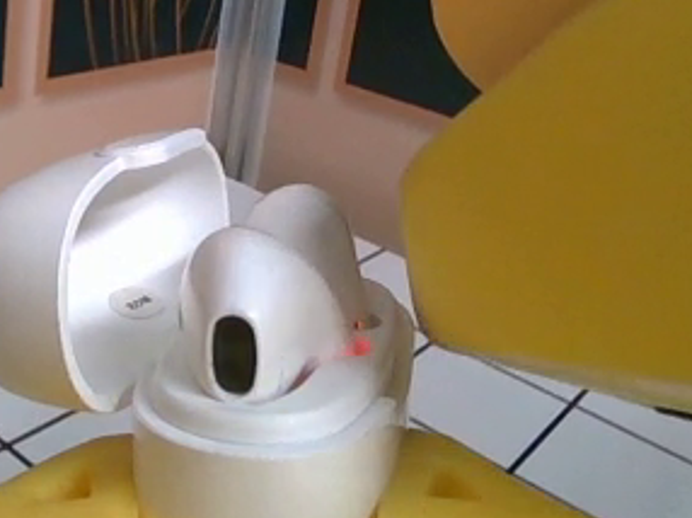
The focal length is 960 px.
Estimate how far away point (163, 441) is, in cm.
7.2
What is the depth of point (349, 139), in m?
0.88
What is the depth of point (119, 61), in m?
0.80
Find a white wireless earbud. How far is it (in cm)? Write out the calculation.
Pixel: (264, 318)
Edges: (199, 244), (298, 379)
Apparent size = sqrt((298 - 199)^2 + (379 - 244)^2) = 167 px
Actual size ≈ 1.3 cm
Depth = focal length * actual size / apparent size = 960 * 1.3 / 167 = 7.5 cm
